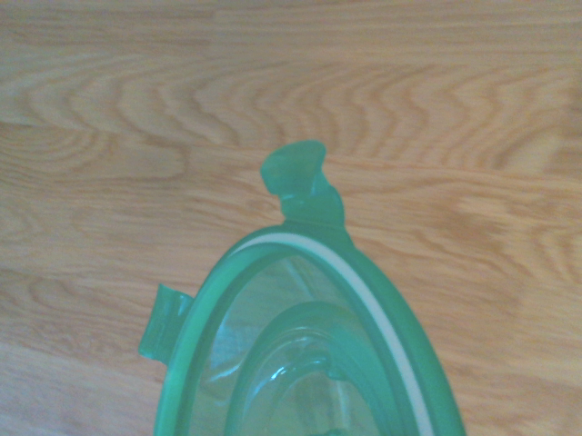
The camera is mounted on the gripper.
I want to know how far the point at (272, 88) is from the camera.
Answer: approximately 322 mm
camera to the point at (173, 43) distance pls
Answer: approximately 347 mm
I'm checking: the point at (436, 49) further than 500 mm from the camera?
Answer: no
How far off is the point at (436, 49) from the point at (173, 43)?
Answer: approximately 162 mm
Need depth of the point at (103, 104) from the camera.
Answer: approximately 368 mm
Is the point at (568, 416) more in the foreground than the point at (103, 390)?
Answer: yes
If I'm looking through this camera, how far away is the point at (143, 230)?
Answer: approximately 357 mm
